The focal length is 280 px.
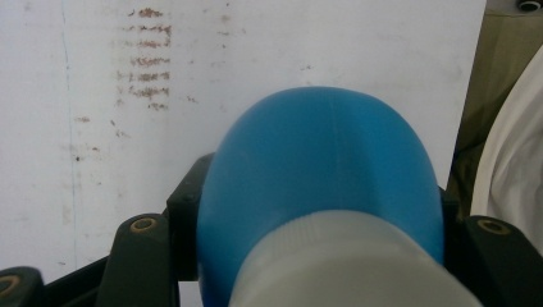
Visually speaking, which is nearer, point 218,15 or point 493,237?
point 493,237

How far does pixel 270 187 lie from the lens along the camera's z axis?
0.071 m

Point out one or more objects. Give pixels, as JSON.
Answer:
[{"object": "white cap", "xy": [350, 269]}]

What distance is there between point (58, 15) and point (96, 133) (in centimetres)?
8.6

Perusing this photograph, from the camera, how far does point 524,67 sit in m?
0.283

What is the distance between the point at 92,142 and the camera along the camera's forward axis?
0.694ft

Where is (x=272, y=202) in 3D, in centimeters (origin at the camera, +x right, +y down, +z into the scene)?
(0.0, 1.2, 6.9)

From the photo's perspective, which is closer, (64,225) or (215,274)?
(215,274)

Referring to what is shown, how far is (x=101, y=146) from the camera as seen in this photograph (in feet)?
0.695

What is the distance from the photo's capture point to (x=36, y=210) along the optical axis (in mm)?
222

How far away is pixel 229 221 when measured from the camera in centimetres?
7.2

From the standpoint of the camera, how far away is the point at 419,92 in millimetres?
205

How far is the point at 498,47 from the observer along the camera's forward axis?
0.286 meters

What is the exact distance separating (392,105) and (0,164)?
0.304 meters

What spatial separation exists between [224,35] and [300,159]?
156mm

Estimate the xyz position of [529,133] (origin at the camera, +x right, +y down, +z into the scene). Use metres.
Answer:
(0.265, -0.022, 0.284)

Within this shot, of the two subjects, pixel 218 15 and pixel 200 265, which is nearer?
pixel 200 265
